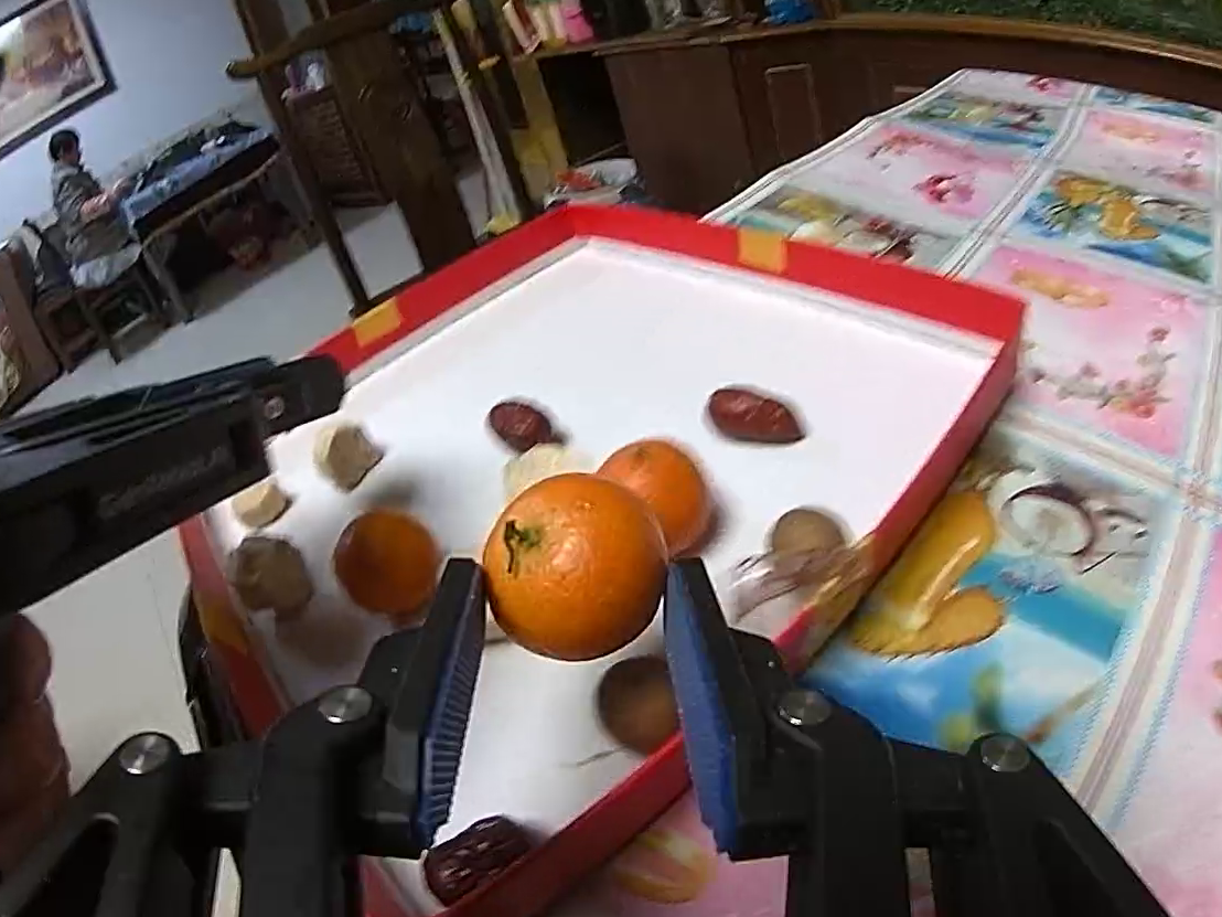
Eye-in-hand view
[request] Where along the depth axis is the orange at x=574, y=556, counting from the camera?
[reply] 112 millimetres.
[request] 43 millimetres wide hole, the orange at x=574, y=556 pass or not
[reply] Yes.
